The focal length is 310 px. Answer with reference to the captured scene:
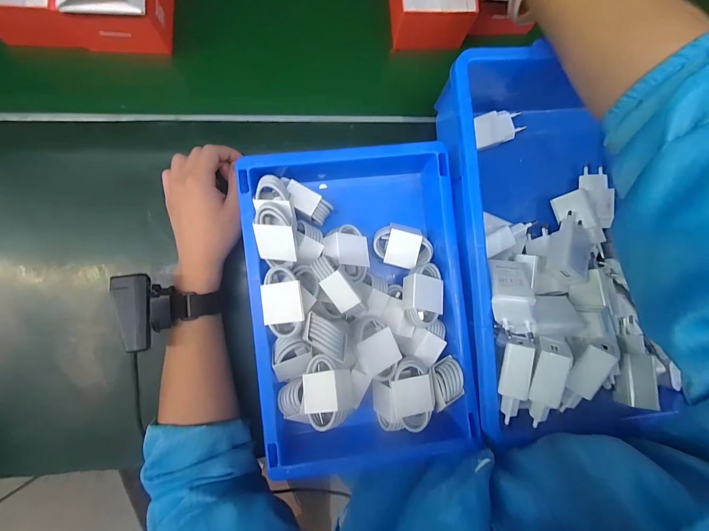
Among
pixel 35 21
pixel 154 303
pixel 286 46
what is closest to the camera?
pixel 154 303

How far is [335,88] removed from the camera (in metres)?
0.52

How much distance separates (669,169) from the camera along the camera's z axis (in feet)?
0.65

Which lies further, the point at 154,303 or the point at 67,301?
the point at 67,301

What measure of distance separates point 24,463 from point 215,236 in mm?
332

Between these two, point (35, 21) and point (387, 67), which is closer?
point (35, 21)

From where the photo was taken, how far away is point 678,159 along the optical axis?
19.3cm

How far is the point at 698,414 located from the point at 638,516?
86 mm

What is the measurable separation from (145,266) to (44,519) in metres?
1.41

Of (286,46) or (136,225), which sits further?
(286,46)

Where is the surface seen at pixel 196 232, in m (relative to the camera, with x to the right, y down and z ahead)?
(-0.155, -0.032, 0.303)

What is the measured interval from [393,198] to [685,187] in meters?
0.24

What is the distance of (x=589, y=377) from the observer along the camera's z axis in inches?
10.66

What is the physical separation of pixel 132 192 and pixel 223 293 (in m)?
0.17

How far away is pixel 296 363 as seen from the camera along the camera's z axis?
32.6 cm

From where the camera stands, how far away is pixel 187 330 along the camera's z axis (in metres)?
0.30

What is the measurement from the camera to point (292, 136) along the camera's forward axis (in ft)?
1.24

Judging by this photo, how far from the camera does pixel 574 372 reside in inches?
10.97

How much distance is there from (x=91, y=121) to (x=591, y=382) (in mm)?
582

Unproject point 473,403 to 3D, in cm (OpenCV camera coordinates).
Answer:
(11.7, 13.6, 30.3)

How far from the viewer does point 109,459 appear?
0.38 m

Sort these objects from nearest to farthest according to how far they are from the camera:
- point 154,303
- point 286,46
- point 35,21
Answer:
1. point 154,303
2. point 35,21
3. point 286,46

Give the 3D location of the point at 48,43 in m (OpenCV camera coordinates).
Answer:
(-0.337, -0.245, 0.342)
